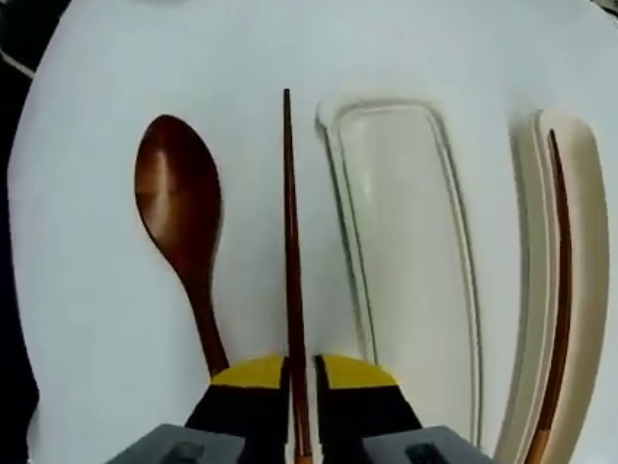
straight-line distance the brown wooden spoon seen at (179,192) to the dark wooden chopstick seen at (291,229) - 4.9 cm
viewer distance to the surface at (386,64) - 13.7 cm
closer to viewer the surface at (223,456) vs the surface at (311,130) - The surface at (223,456)
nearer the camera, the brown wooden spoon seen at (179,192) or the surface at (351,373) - The surface at (351,373)
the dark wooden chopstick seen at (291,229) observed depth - 12.9 cm
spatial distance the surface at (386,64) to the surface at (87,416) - 25.4 cm
